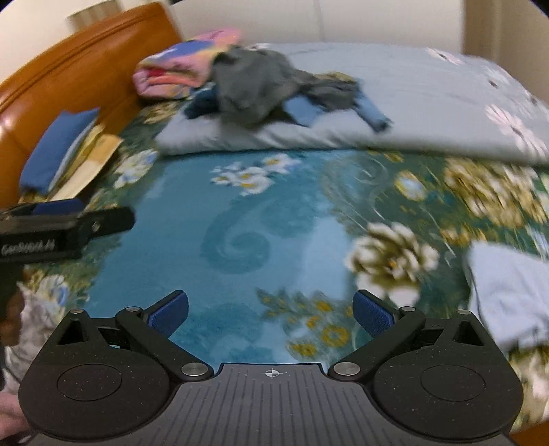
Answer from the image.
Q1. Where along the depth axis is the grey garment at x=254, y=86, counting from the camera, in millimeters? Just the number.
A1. 551

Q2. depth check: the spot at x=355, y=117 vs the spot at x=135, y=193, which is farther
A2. spot at x=135, y=193

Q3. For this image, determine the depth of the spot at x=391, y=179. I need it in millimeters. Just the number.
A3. 506

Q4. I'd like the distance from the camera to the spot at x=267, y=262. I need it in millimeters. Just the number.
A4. 458

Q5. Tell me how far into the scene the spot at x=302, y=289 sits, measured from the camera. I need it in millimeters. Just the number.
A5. 413

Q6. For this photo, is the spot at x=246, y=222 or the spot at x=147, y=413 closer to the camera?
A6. spot at x=147, y=413

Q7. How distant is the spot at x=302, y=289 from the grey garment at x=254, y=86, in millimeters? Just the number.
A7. 482

